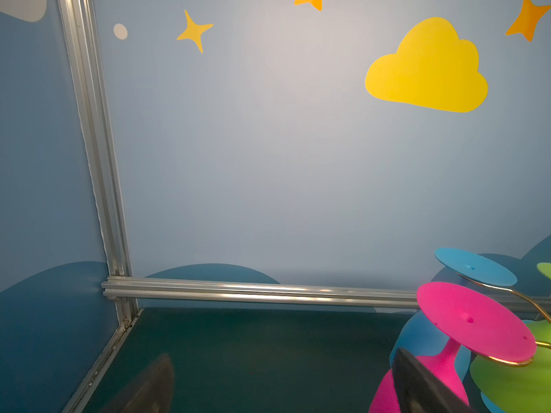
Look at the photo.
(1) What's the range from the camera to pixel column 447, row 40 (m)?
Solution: That's 0.436 metres.
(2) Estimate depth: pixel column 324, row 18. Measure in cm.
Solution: About 41.3 centimetres from the camera.
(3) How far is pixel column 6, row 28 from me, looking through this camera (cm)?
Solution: Close to 32.8 centimetres.
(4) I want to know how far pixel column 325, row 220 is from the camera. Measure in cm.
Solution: Roughly 52.4 centimetres from the viewpoint.
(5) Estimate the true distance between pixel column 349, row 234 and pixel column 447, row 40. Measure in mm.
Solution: 378 millimetres
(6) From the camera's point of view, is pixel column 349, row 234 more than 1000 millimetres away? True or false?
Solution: False.
